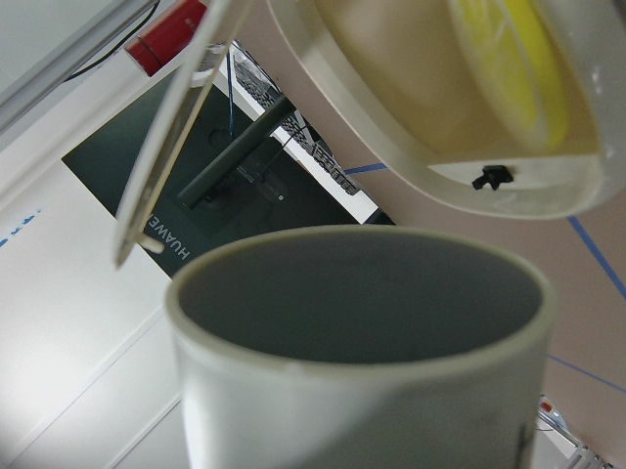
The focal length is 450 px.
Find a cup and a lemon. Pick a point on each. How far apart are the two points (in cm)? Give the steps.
Cup: pixel (364, 347), depth: about 14.4 cm
Lemon: pixel (505, 44), depth: about 14.8 cm
Offset in the image plane: about 10.9 cm
Depth offset = 14.8 - 14.4 = 0.4 cm
Distance = sqrt(offset in the image plane^2 + depth offset^2) = sqrt(10.9^2 + 0.4^2) = 10.9 cm
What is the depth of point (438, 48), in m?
0.20
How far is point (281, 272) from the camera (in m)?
0.14
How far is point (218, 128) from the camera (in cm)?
87.5
